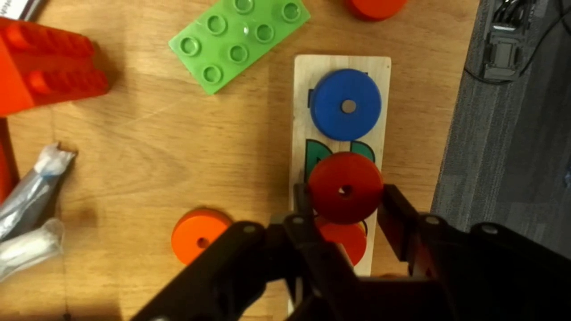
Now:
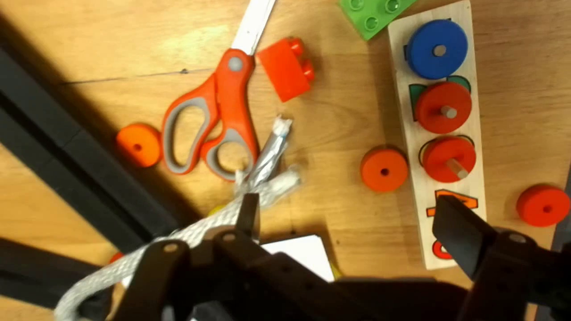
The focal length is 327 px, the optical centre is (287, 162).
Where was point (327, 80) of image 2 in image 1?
[133, 106]
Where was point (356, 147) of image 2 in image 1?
[168, 204]
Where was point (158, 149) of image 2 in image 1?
out of view
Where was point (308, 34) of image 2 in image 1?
[110, 38]
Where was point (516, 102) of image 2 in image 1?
hidden
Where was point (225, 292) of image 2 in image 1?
on the gripper
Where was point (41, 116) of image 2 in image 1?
out of view
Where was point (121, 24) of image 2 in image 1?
out of view
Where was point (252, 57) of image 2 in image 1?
hidden
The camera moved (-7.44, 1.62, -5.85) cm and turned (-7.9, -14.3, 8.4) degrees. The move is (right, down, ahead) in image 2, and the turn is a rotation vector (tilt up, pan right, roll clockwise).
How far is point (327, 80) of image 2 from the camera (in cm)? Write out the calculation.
In image 1: (133, 106)
Lens distortion: small
With the camera's turn undone = (133, 106) rotated by (7.9, 14.3, -8.4) degrees = (212, 81)
Disparity in x = 212 − 327 = -115 px
Pixels from centre = 212 − 287 = -75 px
Depth = (focal length × move right − pixels from centre × move ahead) / disparity = (327 × (-7.44) − (-75) × (-5.85)) / (-115) = (-2432.88 − 438.75) / (-115) = -2871.63 / (-115) = 25.0 cm
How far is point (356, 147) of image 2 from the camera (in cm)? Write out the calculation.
In image 1: (168, 204)
Lens distortion: small
With the camera's turn undone = (168, 204) rotated by (7.9, 14.3, -8.4) degrees = (259, 168)
Disparity in x = 259 − 356 = -97 px
Pixels from centre = 259 − 287 = -28 px
Depth = (focal length × move right − pixels from centre × move ahead) / disparity = (327 × (-7.44) − (-28) × (-5.85)) / (-97) = (-2432.88 − 163.8) / (-97) = -2596.68 / (-97) = 26.8 cm
